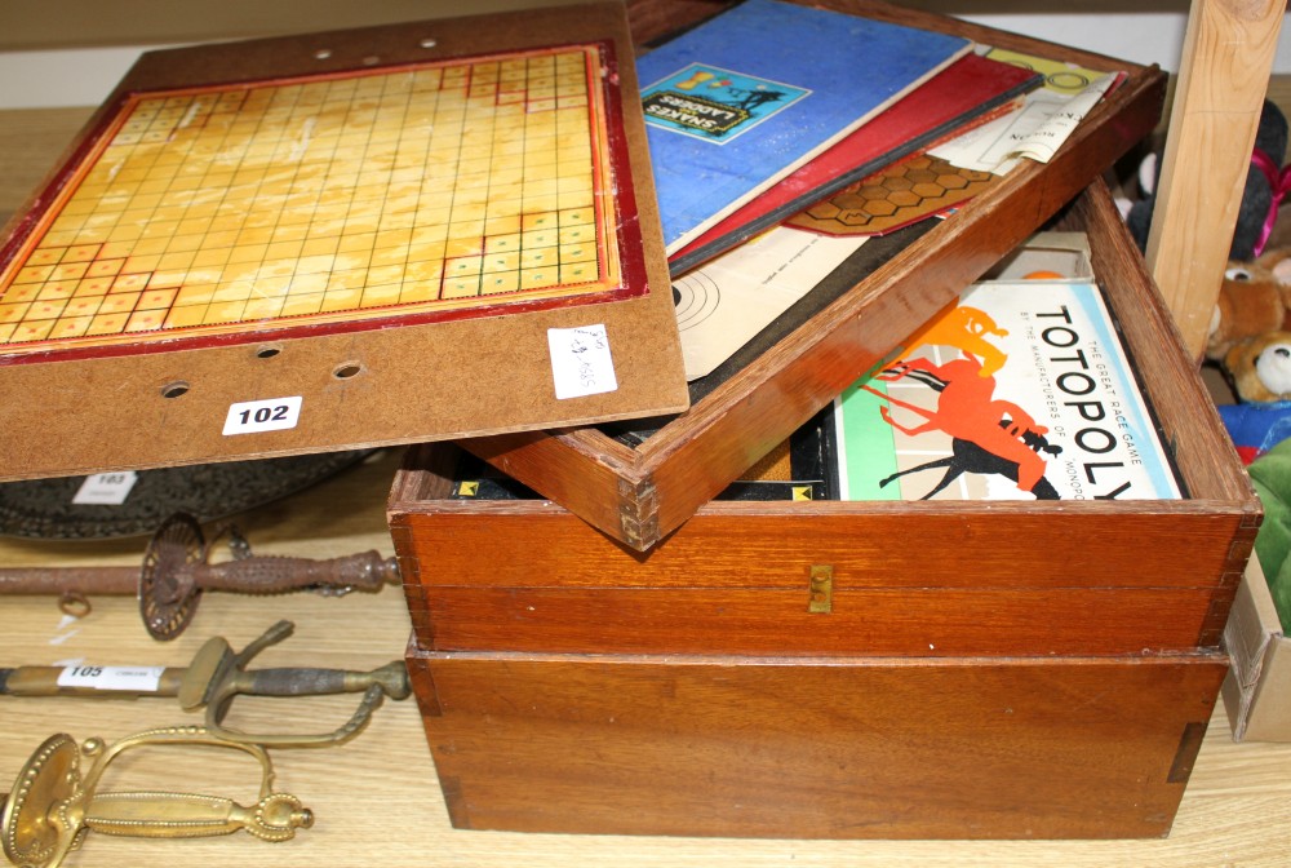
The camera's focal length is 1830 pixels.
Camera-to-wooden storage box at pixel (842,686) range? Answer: Estimated at 1.04 meters.
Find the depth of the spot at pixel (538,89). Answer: About 1.22 meters.
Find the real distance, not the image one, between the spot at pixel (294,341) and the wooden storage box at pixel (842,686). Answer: roughly 0.36 meters
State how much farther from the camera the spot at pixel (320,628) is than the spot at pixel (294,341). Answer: 0.28 meters, approximately.
